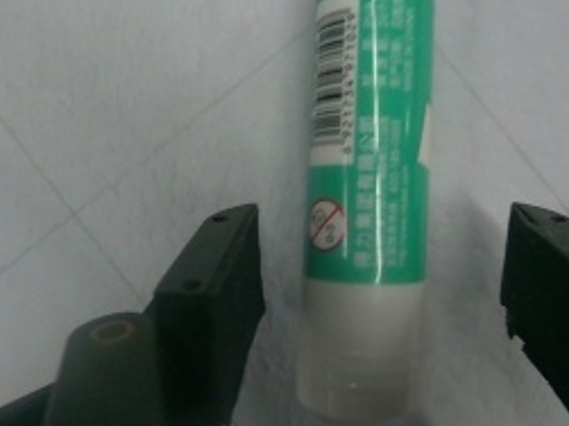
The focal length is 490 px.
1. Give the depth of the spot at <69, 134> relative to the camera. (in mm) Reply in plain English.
About 125mm.
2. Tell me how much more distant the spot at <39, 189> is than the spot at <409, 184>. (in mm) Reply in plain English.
35mm behind.
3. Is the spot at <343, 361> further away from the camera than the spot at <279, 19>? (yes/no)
no
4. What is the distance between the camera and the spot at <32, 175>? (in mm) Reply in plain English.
Looks like 126mm.
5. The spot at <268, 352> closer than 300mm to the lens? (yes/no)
yes
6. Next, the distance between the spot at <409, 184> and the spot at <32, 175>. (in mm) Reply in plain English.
Close to 91mm.
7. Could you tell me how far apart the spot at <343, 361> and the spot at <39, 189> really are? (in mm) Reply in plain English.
My estimate is 85mm.
